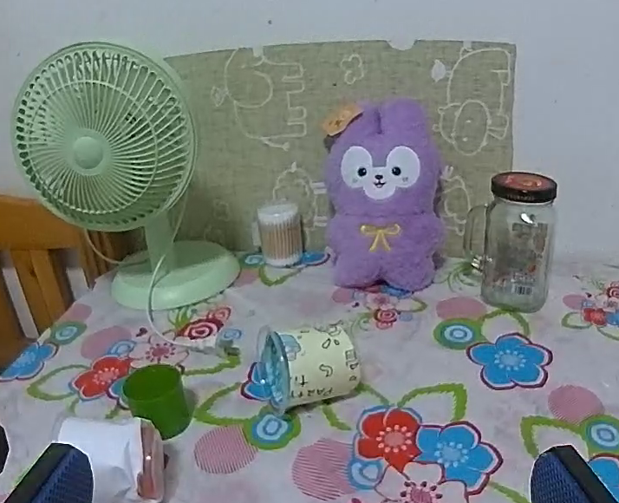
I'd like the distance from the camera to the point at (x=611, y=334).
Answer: 19.7 inches
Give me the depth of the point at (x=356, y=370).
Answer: 17.1 inches
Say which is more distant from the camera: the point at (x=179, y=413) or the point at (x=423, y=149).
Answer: the point at (x=423, y=149)
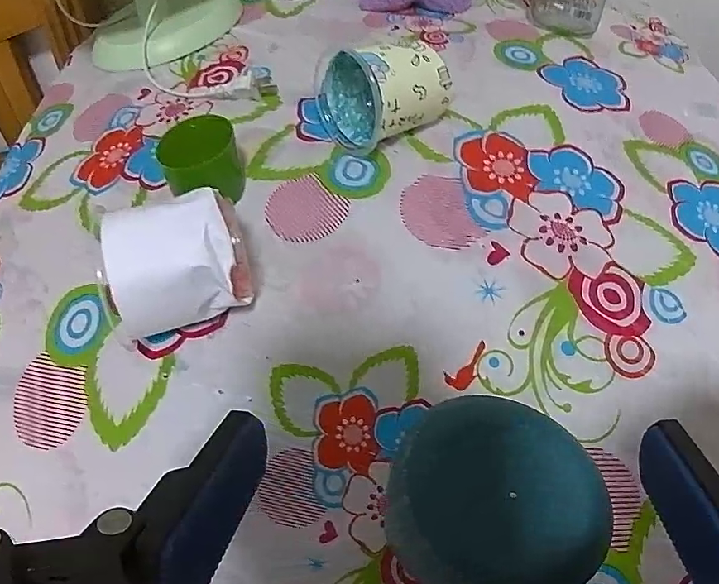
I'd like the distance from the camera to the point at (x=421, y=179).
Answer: 12.9 inches
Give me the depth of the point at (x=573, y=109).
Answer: 14.6 inches
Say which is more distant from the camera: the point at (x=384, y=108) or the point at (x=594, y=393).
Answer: the point at (x=384, y=108)
